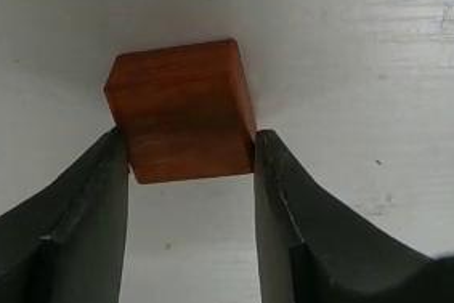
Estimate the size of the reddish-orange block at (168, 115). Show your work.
Physical size ~ 3.1 cm
Opposite edges: (115, 123), (250, 104)
Size in the image = sqrt((250 - 115)**2 + (123 - 104)**2) = 136 px
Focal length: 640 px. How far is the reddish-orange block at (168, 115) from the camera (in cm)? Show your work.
Distance from the camera = focal length * physical size / size in the image = 640 * 3.1 / 136 = 14.6 cm
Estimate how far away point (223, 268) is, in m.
0.190
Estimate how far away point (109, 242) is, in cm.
12.1
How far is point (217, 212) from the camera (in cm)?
17.8
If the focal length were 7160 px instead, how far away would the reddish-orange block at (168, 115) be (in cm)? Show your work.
Distance from the camera = focal length * physical size / size in the image = 7160 * 3.1 / 136 = 163.2 cm
